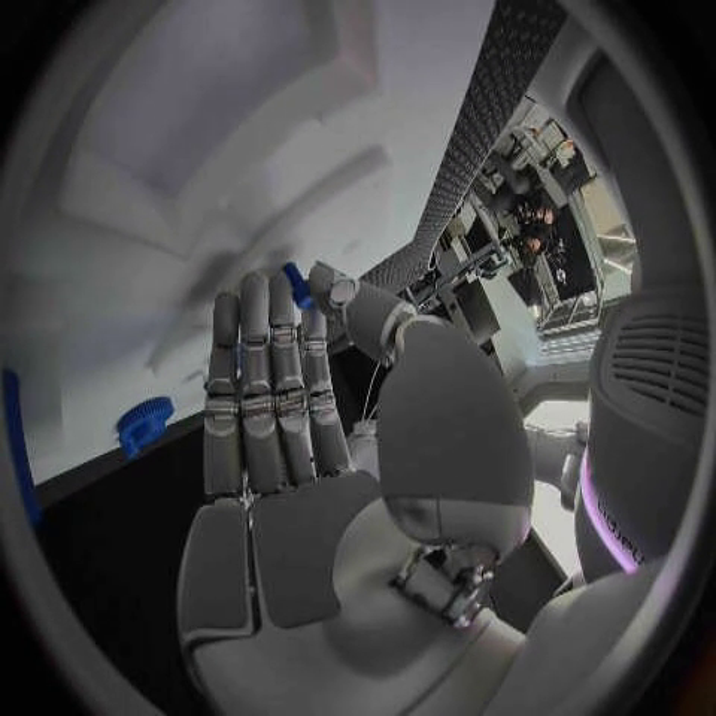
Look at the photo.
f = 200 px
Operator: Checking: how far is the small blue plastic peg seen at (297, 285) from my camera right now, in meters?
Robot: about 0.109 m
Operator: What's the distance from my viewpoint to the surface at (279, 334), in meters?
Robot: about 0.100 m
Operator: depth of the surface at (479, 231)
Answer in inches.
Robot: about 43.4 in
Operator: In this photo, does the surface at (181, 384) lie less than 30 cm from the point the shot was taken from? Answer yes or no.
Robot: yes
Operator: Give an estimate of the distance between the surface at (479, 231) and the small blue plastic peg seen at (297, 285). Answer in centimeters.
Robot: about 148.5 cm
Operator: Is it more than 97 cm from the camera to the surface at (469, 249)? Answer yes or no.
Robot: yes
